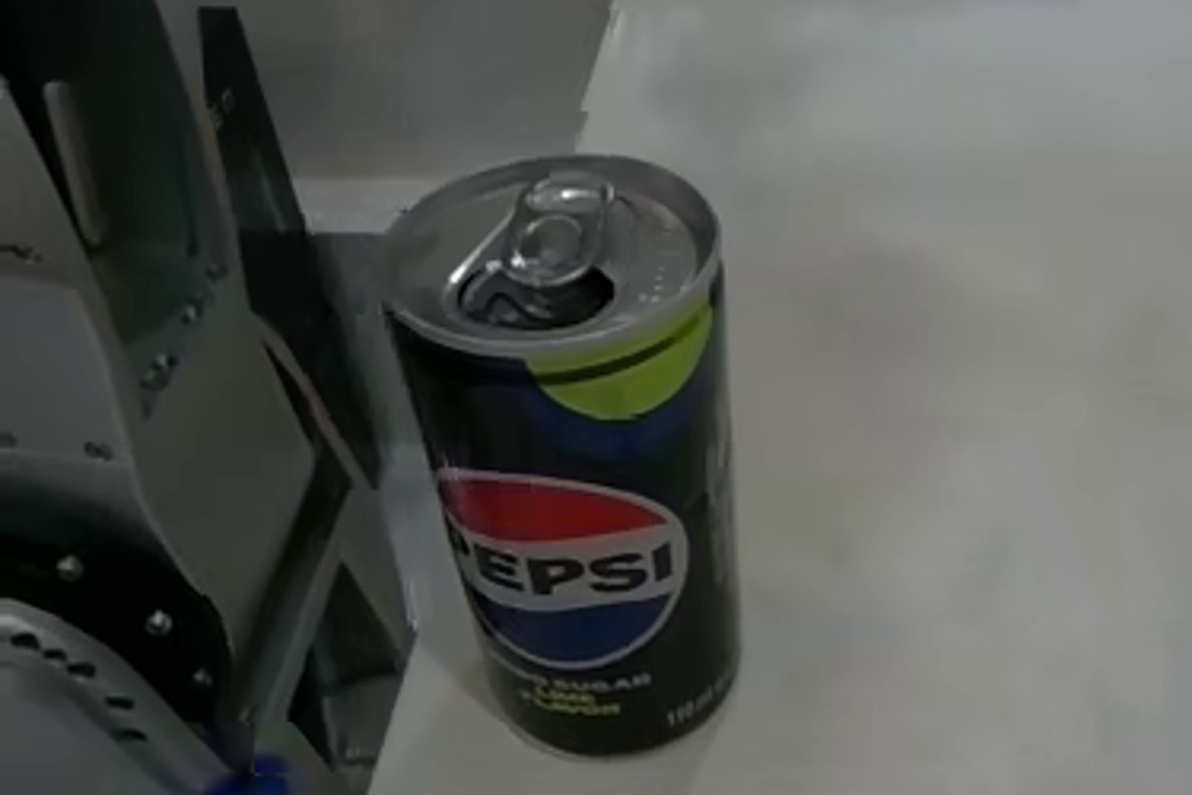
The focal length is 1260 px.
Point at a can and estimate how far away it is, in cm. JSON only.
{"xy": [564, 370], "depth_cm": 17.1}
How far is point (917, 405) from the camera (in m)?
0.310
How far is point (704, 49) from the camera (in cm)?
45.3
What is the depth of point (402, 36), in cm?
118.4
